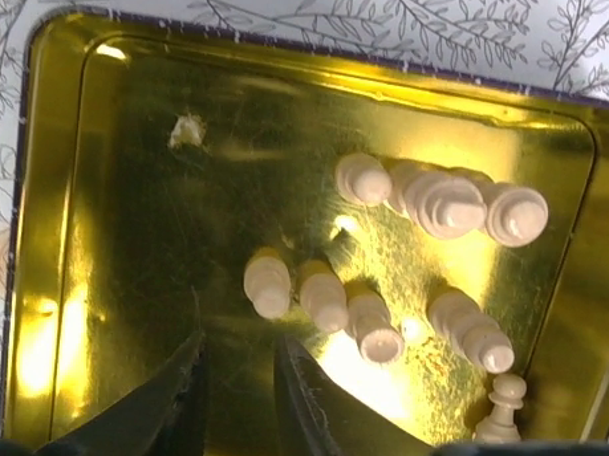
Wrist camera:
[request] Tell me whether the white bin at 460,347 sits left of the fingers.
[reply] This image doesn't seem to have a white bin in it.
